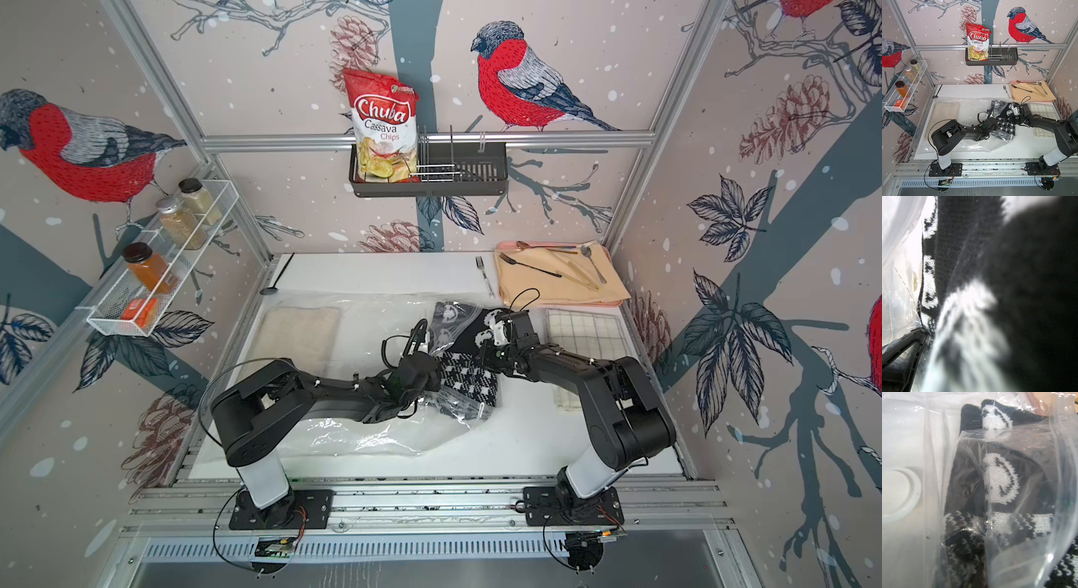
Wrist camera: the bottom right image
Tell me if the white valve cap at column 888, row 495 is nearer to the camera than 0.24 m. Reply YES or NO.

YES

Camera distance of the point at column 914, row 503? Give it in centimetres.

12.5 cm

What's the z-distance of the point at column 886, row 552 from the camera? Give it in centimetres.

10.9 cm

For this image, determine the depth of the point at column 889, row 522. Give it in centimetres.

11.7 cm

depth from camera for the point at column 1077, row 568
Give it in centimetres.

8.1 cm

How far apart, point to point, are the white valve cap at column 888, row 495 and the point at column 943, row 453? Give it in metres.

0.076 m

